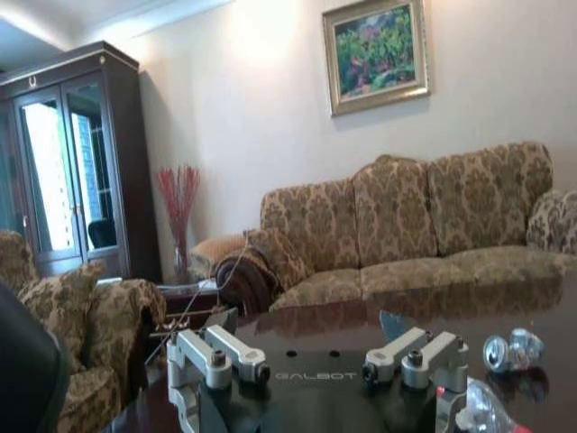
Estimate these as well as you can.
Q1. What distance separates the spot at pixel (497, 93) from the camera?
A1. Approximately 2.22 meters.

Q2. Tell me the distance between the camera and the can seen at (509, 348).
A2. Approximately 0.59 meters.

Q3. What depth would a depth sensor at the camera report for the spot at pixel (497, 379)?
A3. Approximately 0.56 meters.

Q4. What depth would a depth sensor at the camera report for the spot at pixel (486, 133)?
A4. Approximately 2.25 meters.

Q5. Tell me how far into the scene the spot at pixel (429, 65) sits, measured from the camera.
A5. Approximately 2.31 meters.

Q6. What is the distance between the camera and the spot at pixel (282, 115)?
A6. Approximately 2.56 meters.

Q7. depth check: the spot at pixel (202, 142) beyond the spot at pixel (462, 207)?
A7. Yes.

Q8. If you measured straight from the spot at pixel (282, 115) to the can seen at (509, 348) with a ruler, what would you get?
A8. Approximately 2.22 meters.

